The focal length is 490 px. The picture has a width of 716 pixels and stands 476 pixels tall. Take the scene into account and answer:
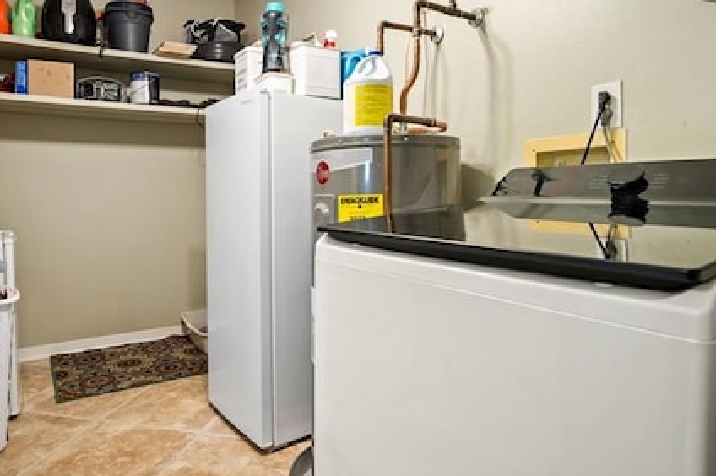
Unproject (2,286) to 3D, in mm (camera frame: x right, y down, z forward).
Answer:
(-1510, 204, 1965)

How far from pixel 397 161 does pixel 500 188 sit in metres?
0.34

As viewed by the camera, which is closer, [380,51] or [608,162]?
[608,162]

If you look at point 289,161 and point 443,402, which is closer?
point 443,402

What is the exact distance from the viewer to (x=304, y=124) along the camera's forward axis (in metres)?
1.86

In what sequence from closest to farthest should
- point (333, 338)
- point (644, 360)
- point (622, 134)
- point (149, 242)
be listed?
point (644, 360)
point (333, 338)
point (622, 134)
point (149, 242)

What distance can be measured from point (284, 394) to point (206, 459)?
0.36 metres

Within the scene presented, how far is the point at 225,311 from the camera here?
2.07 metres

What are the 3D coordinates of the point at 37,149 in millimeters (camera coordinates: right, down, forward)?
(-1921, -531, 2740)

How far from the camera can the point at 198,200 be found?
335 cm

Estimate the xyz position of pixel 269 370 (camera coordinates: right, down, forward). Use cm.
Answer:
(-34, 50, 187)

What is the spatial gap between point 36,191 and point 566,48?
286 cm

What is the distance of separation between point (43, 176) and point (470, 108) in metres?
2.51

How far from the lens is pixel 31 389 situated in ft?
7.76

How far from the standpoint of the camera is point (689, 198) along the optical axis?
3.57 ft

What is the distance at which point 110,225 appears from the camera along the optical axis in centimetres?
302

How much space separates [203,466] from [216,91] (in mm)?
2496

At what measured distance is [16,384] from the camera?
205 centimetres

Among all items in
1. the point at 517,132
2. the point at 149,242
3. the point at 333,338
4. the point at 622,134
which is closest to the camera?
the point at 333,338

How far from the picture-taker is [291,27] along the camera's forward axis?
269cm

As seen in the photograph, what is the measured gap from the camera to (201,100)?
3251 mm

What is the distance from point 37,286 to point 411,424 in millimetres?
2848

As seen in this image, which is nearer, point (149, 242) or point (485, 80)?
point (485, 80)
